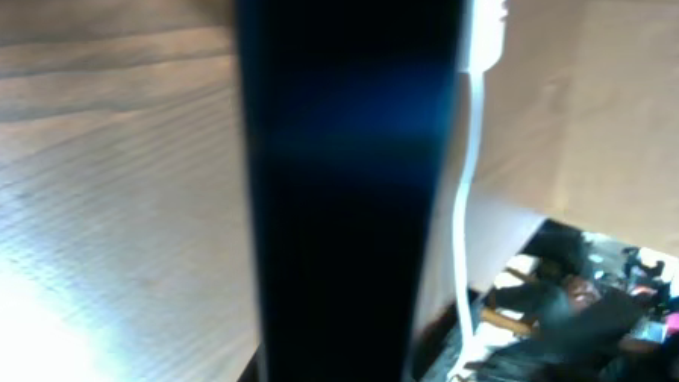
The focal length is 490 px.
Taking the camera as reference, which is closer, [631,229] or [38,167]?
[38,167]

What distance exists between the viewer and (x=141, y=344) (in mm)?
271

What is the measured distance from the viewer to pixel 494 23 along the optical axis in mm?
449

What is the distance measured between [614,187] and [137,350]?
0.83 meters

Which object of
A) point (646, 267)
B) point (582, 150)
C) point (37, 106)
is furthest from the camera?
point (646, 267)

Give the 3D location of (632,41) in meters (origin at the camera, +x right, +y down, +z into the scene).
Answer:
(0.447, -0.228, 0.744)

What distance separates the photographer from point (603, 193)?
0.87 meters

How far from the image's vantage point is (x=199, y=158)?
0.874 feet

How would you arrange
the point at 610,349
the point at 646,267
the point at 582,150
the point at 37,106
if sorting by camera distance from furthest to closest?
the point at 646,267
the point at 582,150
the point at 610,349
the point at 37,106

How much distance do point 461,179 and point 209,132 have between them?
1.148ft

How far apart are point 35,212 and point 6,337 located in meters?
0.06

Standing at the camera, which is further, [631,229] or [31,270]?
[631,229]

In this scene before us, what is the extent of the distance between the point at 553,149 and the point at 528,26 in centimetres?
31.4

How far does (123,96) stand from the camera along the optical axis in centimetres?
22.2

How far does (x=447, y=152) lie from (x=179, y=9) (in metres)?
0.34

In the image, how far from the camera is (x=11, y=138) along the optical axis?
0.626ft

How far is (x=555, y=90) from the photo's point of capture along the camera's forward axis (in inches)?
29.87

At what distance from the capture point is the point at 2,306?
20.8 cm

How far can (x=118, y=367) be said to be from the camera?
0.866ft

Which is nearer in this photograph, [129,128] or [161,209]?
[129,128]

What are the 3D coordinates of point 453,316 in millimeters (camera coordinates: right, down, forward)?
(148, 161, 651)

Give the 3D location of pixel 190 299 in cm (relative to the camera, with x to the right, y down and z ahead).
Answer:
(-8.8, 6.3, 29.0)

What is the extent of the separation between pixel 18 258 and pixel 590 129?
860 mm
